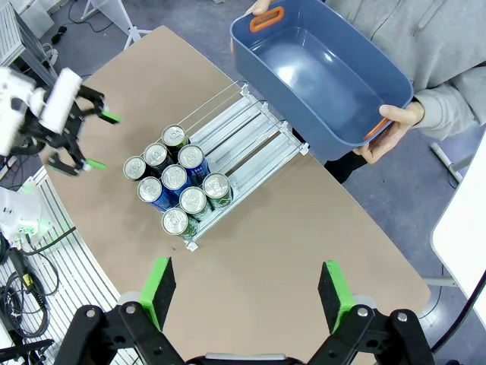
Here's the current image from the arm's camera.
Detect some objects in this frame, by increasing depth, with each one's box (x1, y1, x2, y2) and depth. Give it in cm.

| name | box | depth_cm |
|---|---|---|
| green soda can | [161, 208, 198, 240] | 50.0 |
| green soda can | [179, 187, 213, 221] | 51.0 |
| blue soda can | [137, 176, 178, 212] | 51.4 |
| green soda can | [203, 173, 233, 209] | 51.5 |
| blue soda can | [161, 164, 191, 197] | 52.1 |
| blue soda can | [178, 144, 210, 185] | 53.1 |
| black soda can | [123, 156, 156, 182] | 54.4 |
| green soda can | [162, 125, 191, 157] | 56.0 |
| white can rack | [178, 83, 308, 251] | 68.4 |

